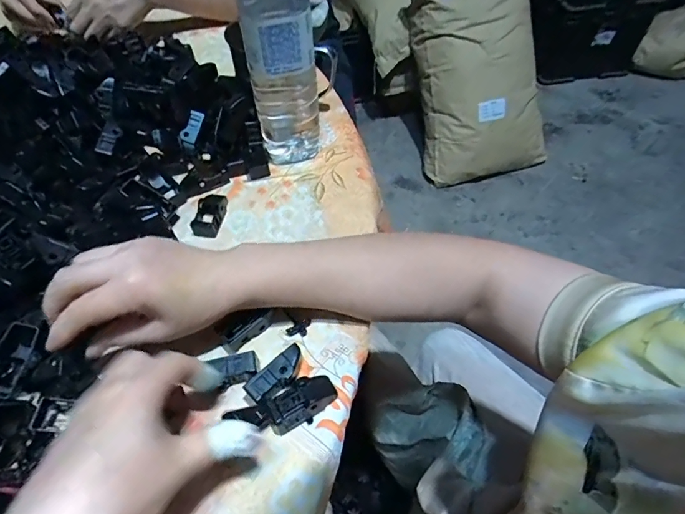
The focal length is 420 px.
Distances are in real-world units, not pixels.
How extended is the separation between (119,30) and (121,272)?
0.49 m

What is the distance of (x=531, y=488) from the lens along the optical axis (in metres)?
0.31

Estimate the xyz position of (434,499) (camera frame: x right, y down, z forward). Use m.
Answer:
(0.112, 0.297, 0.514)

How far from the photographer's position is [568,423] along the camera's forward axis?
280 mm

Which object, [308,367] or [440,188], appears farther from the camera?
[440,188]

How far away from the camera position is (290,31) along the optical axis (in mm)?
352

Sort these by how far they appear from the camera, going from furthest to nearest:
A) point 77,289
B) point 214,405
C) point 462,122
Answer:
point 462,122
point 214,405
point 77,289

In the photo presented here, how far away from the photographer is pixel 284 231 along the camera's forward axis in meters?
0.41

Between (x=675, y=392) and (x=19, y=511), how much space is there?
0.31 metres

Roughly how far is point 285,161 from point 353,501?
0.67 metres

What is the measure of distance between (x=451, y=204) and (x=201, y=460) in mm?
1410

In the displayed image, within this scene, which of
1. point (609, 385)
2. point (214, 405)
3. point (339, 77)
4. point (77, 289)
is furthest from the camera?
point (339, 77)

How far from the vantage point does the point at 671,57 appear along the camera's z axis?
1902 mm

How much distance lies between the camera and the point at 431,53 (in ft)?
4.87

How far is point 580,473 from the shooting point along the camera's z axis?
280mm

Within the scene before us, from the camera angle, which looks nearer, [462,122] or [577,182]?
[462,122]

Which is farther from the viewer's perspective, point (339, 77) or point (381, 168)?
point (381, 168)

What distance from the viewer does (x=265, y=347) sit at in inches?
13.13

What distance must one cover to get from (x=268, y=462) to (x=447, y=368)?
16.06 inches

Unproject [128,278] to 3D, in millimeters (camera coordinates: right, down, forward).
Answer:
(-135, 13, 264)

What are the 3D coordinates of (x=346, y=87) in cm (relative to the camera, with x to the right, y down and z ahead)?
(1.1, -44.4, 109.3)

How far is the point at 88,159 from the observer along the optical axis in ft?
1.37

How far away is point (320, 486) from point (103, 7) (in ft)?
2.13
